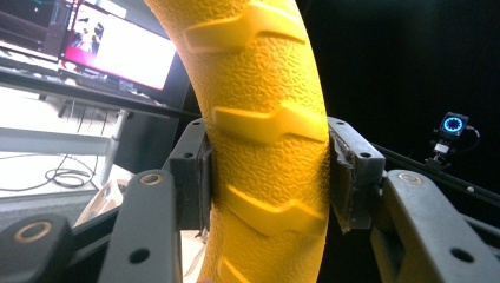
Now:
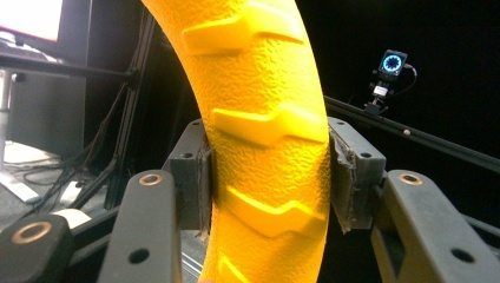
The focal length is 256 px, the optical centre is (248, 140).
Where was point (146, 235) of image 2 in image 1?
on the gripper
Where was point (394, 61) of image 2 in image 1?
[455, 123]
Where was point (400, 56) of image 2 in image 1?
[461, 118]
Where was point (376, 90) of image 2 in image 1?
[437, 147]
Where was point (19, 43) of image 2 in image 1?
[139, 91]
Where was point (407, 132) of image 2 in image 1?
[470, 189]
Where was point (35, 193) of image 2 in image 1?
hidden
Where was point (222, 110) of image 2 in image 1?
moved
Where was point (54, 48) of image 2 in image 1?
[160, 95]
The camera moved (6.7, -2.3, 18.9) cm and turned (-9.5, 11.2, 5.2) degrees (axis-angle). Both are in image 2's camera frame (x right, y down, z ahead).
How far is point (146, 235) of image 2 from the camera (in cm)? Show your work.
Same point in image 1: it moves with the camera, so can't triangulate
Estimated depth ~ 5.6 cm
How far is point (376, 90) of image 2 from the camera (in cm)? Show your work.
Same point in image 1: (437, 147)
Lens distortion: small
Corrected for the turn = (437, 147) rotated by (9.5, -11.2, -5.2) degrees = (369, 92)
Shift in x = 369 - 376 = -7 px, too small to triangulate
Estimated depth ~ 93.4 cm
